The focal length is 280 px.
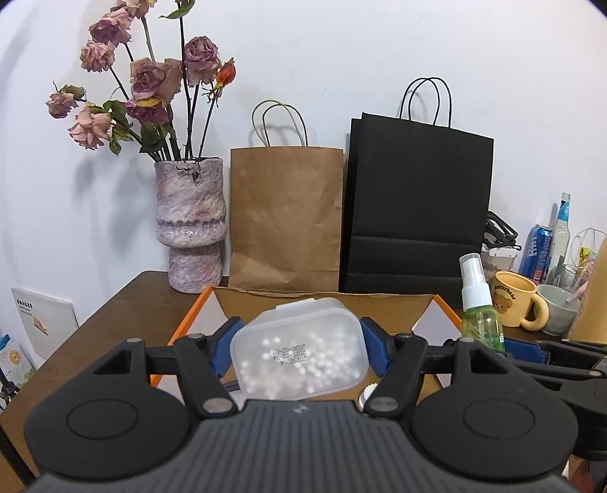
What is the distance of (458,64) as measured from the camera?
0.440 meters

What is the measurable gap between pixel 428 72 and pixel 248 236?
50.2 cm

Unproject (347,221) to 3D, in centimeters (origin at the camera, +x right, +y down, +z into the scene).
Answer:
(8.0, -5.5, 48.6)

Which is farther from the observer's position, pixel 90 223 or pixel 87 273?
pixel 87 273

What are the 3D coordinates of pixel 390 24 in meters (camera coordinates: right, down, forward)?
(0.184, -0.471, 0.421)

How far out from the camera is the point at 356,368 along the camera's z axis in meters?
0.114

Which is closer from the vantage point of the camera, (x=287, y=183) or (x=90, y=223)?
(x=287, y=183)

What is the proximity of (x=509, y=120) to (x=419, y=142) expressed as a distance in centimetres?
32.5

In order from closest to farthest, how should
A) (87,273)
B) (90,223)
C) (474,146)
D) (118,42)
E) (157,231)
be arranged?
(118,42), (474,146), (157,231), (90,223), (87,273)

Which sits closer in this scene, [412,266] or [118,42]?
[118,42]

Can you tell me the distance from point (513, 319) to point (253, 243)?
514 millimetres

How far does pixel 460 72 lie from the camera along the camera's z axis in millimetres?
447

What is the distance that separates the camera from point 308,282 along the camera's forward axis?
0.511 meters

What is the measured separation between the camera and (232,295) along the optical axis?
0.387 meters

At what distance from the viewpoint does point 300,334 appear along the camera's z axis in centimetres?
11.9

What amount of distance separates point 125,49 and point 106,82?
92 mm

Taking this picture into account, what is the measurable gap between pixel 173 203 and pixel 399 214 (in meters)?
0.372

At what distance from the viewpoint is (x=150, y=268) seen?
61.0 centimetres

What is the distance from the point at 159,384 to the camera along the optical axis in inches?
7.91

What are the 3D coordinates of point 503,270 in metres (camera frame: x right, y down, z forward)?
(0.413, 0.036, 0.473)

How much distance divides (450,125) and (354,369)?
571 millimetres

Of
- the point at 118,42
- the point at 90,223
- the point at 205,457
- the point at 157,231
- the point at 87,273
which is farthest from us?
the point at 87,273

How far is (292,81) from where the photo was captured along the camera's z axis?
475 millimetres
